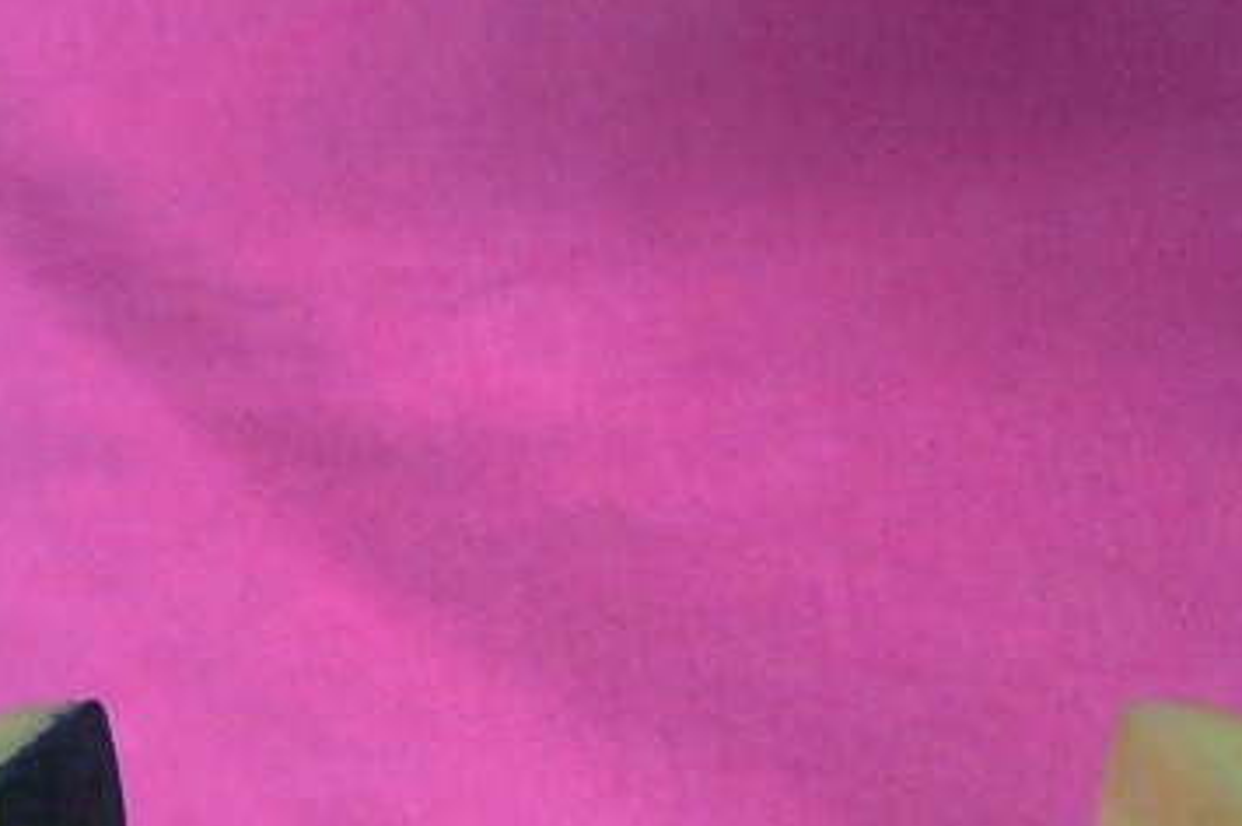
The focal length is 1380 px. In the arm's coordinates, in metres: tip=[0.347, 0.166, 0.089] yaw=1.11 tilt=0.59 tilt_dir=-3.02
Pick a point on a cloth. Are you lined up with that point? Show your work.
Cloth: pixel (743, 141)
Spot straight below the gripper: (825, 561)
Gap right in the picture ~ -0.009 m
Gap up in the picture ~ 0.052 m
Picture right, in the arm's axes = (cos(yaw), sin(yaw)) = (cos(1.11), sin(1.11)) = (0.445, 0.896)
Picture up, in the arm's axes = (-sin(yaw), cos(yaw)) = (-0.896, 0.445)
Move = gap right * picture right + gap up * picture up = -0.009 * (0.445, 0.896) + 0.052 * (-0.896, 0.445) = (-0.051, 0.015) m
Target = tip + move = (0.347, 0.166) + (-0.051, 0.015) = (0.296, 0.181) m
Length of the move = sqrt((-0.051)**2 + 0.015**2) = 0.053 m
Lined up (within 0.02 m)? 0.053 >= 0.02, so no
